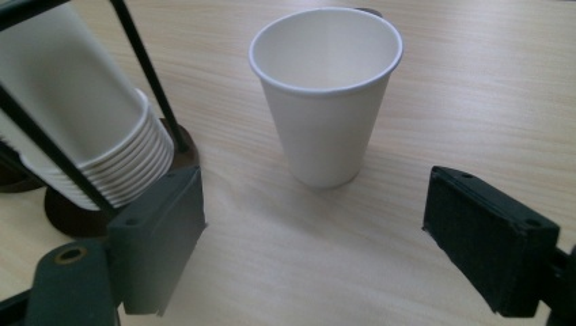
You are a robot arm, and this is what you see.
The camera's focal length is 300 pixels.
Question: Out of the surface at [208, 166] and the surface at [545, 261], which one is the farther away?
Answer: surface at [208, 166]

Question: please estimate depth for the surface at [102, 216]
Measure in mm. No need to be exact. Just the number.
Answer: 186

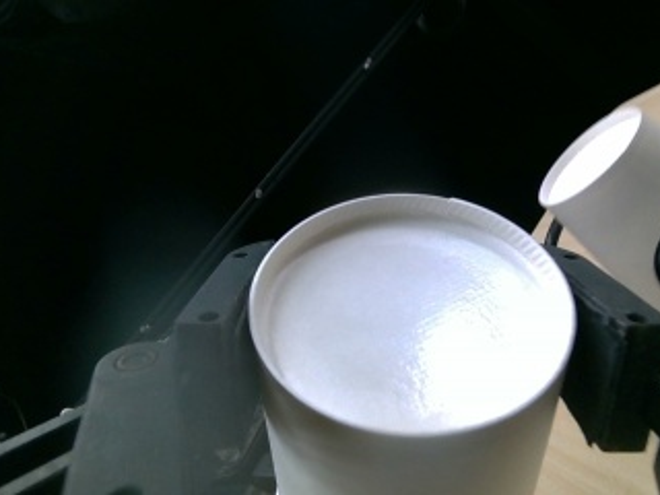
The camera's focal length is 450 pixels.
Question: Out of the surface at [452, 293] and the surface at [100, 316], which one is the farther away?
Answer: surface at [100, 316]

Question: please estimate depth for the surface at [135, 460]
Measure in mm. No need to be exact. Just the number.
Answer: 50

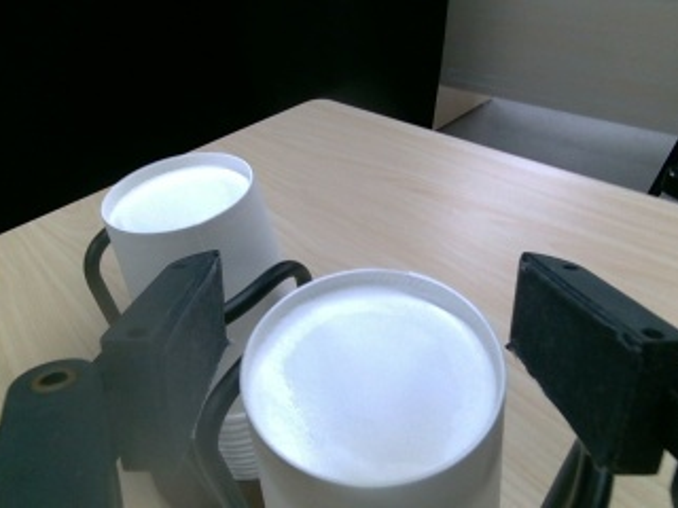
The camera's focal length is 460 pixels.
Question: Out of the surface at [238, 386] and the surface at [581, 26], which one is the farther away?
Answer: surface at [581, 26]

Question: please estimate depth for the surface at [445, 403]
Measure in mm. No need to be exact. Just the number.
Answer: 91

